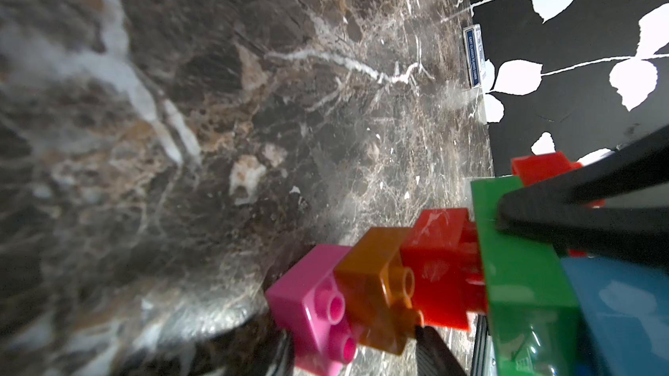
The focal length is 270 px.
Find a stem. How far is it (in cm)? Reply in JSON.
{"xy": [616, 58], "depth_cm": 52.9}
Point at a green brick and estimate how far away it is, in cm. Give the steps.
Position in the image: (534, 309)
Edge pixels: (486, 288), (566, 278)
Span in pixels = sqrt((566 - 486)**2 + (288 - 278)**2) = 81 px
Real span ~ 2.0 cm
Distance = focal length * real span / span in pixels = 270 * 2.0 / 81 = 6.7 cm
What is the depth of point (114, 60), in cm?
6.4
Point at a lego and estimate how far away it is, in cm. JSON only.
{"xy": [306, 299], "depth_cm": 8.5}
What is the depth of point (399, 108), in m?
0.201
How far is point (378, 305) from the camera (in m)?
0.088
